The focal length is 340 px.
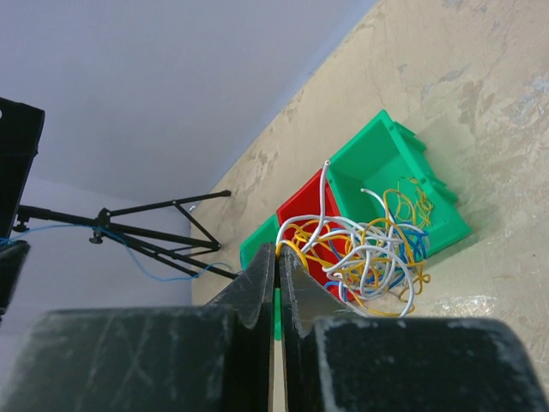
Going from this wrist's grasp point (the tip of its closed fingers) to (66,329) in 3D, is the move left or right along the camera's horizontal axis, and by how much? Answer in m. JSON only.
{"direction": "left", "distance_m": 0.020}

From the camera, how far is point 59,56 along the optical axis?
660mm

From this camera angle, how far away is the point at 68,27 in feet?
2.033

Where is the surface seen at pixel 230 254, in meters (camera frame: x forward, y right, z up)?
(0.834, -0.126, -0.107)

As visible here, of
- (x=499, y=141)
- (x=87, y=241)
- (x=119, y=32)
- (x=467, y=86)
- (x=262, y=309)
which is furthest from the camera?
(x=87, y=241)

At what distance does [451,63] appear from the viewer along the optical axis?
46.3 cm

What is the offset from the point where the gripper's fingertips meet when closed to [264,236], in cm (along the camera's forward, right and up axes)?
(46.6, -2.9, -2.8)

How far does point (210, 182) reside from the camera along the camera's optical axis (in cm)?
101.8

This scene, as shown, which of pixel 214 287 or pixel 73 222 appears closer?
pixel 73 222

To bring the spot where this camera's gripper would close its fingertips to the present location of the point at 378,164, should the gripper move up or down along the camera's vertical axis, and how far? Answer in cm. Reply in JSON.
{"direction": "up", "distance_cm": 8.8}

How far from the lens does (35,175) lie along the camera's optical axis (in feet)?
2.997

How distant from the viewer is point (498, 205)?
375 millimetres

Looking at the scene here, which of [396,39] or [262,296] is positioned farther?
[396,39]

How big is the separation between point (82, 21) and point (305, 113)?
452 millimetres

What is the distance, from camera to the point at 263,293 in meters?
0.089

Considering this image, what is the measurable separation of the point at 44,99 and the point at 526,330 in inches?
36.83

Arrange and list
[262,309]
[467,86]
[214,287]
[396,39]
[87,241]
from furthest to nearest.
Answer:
[87,241] → [214,287] → [396,39] → [467,86] → [262,309]

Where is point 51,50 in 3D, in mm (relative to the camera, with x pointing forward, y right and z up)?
(648, -448, 313)

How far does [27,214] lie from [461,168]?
27.78 inches

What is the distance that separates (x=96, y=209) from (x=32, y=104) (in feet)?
1.097

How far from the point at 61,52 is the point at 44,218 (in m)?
0.326

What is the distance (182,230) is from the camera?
1.134 meters

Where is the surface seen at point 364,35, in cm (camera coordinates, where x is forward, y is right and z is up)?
(62.1, 15.4, 32.6)

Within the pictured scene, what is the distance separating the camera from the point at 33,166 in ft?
2.904

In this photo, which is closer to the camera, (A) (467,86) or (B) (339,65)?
(A) (467,86)

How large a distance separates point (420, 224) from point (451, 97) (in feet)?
0.586

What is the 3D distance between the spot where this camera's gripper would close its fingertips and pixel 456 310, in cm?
32.6
